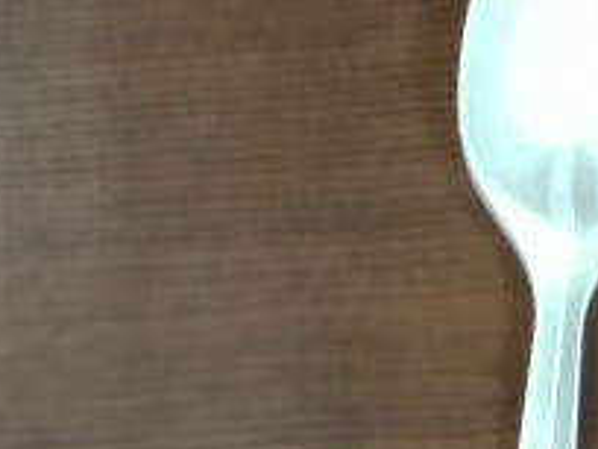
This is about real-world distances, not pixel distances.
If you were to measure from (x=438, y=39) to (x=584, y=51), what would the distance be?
0.088 ft

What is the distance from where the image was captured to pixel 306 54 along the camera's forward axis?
0.156 meters

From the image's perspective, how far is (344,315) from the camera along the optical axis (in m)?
0.161

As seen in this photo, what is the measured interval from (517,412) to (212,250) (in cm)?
5.8

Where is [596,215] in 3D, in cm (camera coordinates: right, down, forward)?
(4.5, -0.1, 13.9)

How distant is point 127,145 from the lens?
0.541ft

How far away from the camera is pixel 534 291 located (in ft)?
0.504

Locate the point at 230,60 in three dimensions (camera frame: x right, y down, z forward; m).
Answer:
(-0.011, -0.027, 0.159)

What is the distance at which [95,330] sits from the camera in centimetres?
17.2

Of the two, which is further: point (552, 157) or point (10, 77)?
point (10, 77)

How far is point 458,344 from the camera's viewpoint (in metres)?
0.158

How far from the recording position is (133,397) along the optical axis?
0.172m

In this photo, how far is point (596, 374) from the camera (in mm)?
154

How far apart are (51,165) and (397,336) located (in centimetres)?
6.5

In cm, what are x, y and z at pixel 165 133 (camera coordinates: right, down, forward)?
(-2.1, -1.5, 16.3)

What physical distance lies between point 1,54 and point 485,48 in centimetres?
8.2

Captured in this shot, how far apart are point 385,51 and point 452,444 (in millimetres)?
67

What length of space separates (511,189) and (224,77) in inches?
2.01

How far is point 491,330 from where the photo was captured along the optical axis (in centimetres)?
15.6
